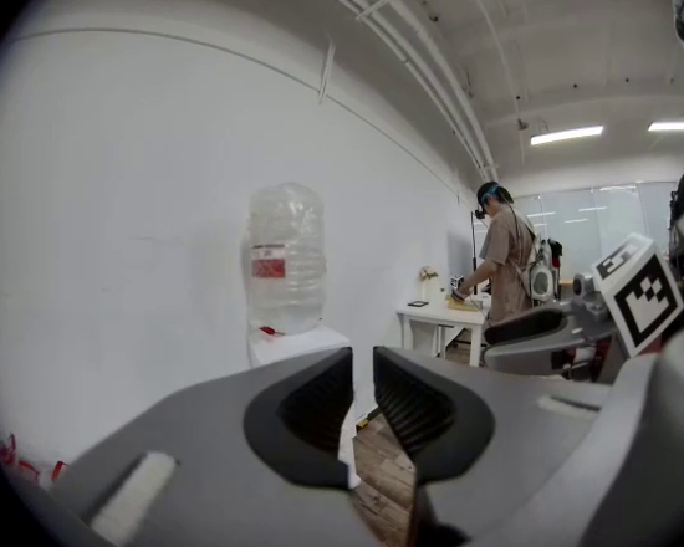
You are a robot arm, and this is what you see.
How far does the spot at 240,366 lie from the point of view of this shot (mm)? 668
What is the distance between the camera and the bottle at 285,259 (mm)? 542
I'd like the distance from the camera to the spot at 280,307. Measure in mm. 556
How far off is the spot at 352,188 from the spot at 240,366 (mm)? 1045
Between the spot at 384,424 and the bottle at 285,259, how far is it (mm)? 1259
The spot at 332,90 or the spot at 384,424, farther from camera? spot at 384,424
